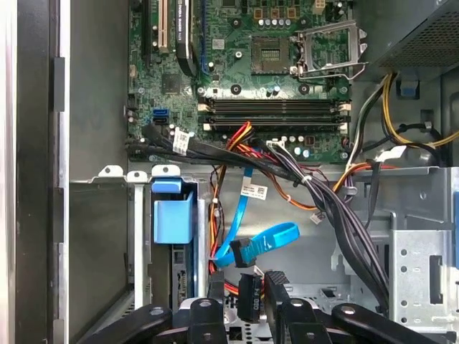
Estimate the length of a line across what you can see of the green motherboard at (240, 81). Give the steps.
Actual size ~ 24.2 cm
Opposite edges: (129, 81), (348, 81)
Size in the image = 348 - 129 = 219 px
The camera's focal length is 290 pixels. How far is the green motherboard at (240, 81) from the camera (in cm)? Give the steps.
Distance from the camera = focal length * actual size / size in the image = 290 * 24.2 / 219 = 32.0 cm
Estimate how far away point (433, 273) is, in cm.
16.6
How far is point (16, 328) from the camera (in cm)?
15.7
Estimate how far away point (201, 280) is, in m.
0.183
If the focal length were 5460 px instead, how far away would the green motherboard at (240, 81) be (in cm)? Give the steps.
Distance from the camera = focal length * actual size / size in the image = 5460 * 24.2 / 219 = 603.3 cm
